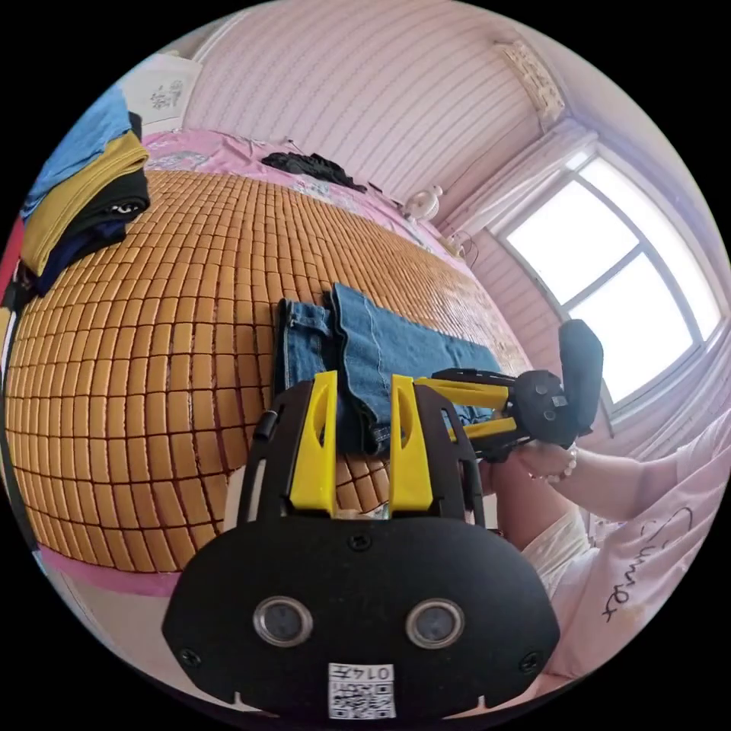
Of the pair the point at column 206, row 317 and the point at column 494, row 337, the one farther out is the point at column 494, row 337.
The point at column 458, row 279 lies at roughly 1.148 meters from the camera.
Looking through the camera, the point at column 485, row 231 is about 1.945 meters away.
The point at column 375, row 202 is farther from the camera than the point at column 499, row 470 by 0.576 meters.
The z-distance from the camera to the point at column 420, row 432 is 0.084 meters.
